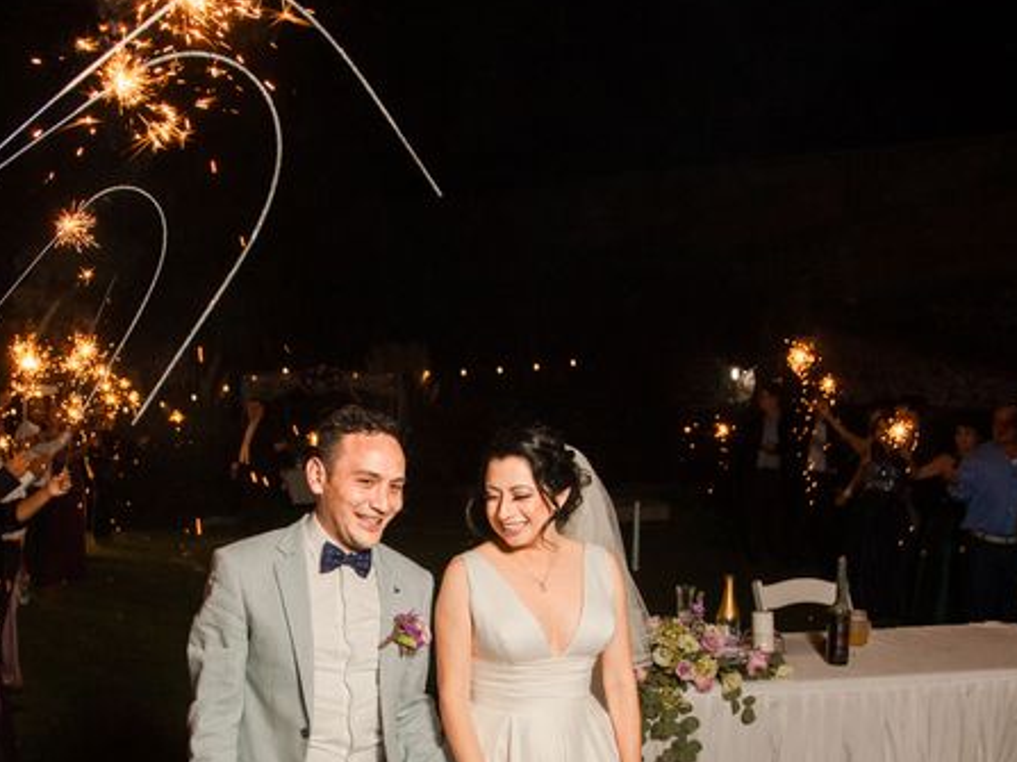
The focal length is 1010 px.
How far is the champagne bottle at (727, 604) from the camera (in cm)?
518.8
